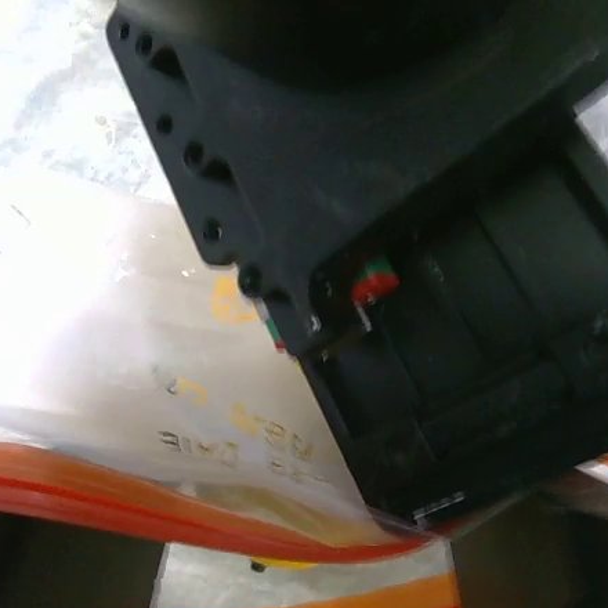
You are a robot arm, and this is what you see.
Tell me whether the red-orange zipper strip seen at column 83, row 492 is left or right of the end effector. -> Left.
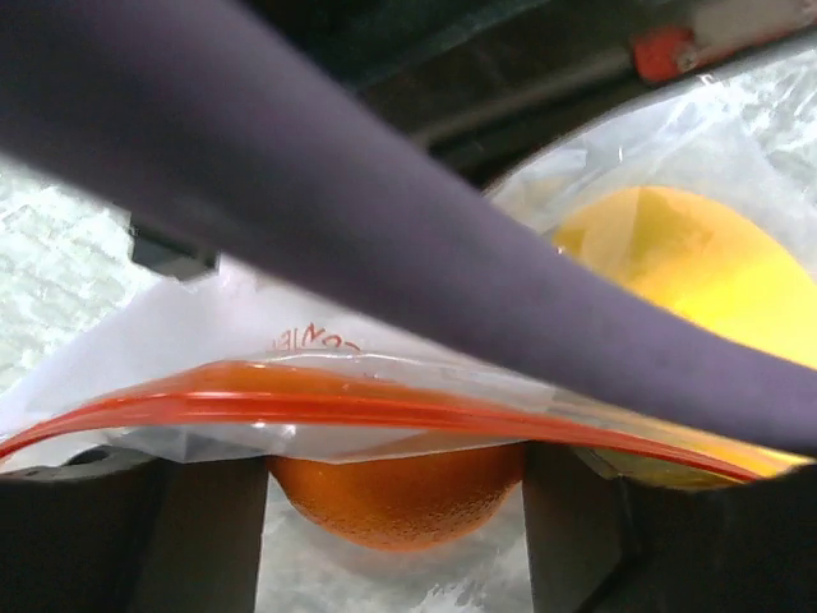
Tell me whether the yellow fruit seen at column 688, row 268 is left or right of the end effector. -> Right.
